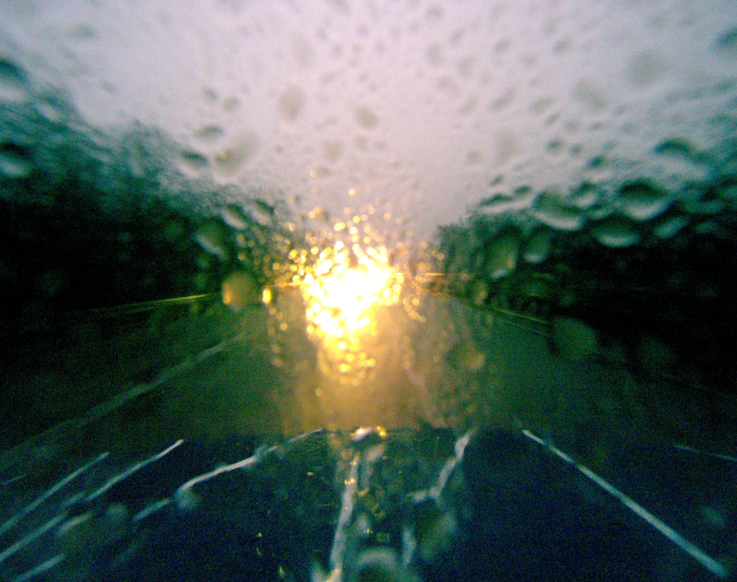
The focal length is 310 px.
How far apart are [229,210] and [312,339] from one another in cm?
6797

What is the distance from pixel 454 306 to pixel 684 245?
30.2m

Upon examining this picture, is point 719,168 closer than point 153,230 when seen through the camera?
No

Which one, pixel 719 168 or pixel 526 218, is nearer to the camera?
pixel 719 168

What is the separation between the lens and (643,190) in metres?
43.7

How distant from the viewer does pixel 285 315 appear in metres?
12.8

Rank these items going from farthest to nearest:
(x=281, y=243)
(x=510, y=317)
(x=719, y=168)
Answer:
(x=281, y=243)
(x=719, y=168)
(x=510, y=317)

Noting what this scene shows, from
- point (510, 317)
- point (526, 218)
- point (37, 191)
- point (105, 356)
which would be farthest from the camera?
point (526, 218)

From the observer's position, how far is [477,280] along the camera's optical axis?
1720cm

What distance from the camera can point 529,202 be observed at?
258 feet

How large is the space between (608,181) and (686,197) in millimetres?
11606

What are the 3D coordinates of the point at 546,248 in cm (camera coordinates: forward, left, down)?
(5641, -3219, -787)

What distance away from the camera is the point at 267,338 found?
8.42m

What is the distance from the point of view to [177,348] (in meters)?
7.48

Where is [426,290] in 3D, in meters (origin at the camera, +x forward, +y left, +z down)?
(25.51, -4.66, -0.07)

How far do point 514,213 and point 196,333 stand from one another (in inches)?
3184

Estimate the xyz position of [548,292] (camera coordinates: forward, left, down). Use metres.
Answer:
(11.51, -6.58, 0.03)

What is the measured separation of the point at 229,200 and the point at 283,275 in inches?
887

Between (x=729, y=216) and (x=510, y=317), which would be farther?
(x=729, y=216)

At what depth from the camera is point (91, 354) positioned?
283 inches

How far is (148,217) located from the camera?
3602 centimetres

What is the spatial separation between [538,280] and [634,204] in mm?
51580

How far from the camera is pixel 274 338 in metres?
8.21
